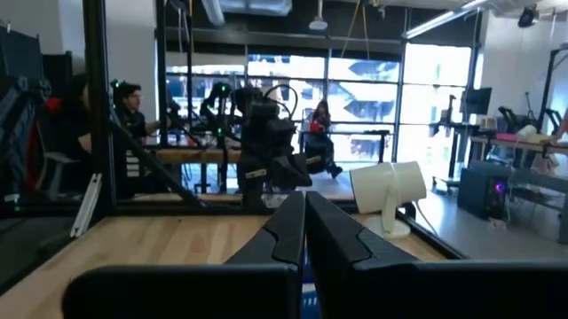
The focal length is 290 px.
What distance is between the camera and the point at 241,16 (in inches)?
161.61

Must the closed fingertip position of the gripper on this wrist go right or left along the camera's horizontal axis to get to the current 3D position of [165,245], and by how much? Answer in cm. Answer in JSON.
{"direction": "left", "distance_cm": 24.1}

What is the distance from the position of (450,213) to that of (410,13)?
289.9 cm

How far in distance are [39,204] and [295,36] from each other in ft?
13.16

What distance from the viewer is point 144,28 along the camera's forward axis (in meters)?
3.21

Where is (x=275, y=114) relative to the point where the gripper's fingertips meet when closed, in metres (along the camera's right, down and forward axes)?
(-0.024, -0.104, 0.482)

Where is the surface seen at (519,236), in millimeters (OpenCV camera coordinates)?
(2209, 741, 2660)

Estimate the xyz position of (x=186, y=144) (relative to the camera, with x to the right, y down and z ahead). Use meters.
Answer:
(-0.630, -0.078, 1.904)

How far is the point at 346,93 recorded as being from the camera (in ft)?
14.21

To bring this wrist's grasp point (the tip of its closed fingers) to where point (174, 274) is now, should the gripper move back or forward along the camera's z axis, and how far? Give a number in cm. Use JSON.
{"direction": "back", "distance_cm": 7.4}

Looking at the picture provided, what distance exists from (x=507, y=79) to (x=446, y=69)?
0.77 meters

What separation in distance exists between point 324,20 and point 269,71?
3.499 feet

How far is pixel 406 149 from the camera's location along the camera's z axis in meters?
4.46

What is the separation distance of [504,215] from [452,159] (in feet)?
3.10

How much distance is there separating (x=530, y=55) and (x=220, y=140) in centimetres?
425.9

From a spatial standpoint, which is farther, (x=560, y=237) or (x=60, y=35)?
(x=60, y=35)

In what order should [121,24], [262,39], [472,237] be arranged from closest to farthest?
1. [472,237]
2. [121,24]
3. [262,39]

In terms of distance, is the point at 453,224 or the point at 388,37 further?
the point at 388,37

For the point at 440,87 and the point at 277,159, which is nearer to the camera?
the point at 277,159

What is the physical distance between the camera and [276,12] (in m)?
3.99

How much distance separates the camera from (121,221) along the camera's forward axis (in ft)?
2.21

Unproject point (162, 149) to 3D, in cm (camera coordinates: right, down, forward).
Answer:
(-73.3, -4.6, 176.9)

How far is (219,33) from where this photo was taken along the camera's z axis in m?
4.12

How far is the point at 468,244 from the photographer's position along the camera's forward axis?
2.48 m

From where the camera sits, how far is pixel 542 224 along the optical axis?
2817 millimetres

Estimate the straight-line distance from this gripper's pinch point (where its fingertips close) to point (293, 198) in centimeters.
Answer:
1.4

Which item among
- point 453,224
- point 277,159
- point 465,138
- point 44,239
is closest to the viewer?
point 277,159
